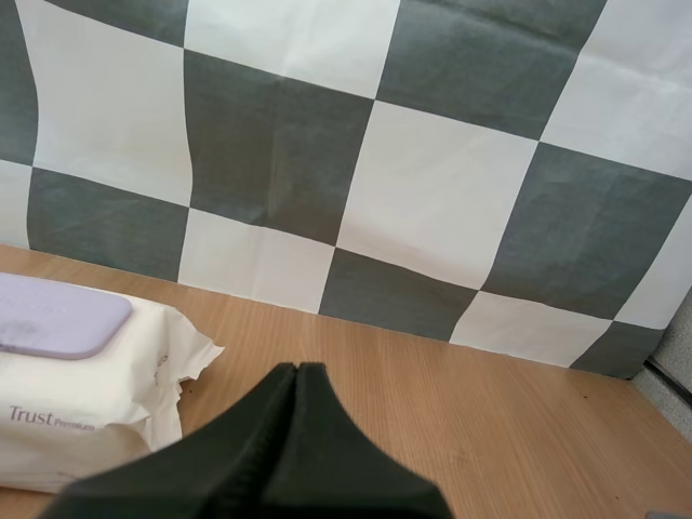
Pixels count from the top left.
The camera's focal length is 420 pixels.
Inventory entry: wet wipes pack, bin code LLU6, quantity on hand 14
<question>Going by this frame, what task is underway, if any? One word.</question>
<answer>Unclear</answer>
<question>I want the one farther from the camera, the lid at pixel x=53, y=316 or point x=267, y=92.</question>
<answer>Point x=267, y=92</answer>
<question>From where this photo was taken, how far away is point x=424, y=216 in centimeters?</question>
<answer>Approx. 40.3 centimeters</answer>
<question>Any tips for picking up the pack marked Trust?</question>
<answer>Grip gently, it's soft packaging</answer>
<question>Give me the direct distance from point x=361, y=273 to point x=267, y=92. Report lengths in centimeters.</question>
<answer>Approx. 19.9 centimeters</answer>
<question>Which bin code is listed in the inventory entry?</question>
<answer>LLU6</answer>
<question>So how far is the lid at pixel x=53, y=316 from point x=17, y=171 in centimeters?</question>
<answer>Approx. 25.7 centimeters</answer>
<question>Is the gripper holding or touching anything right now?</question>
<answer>No, nothing visible</answer>
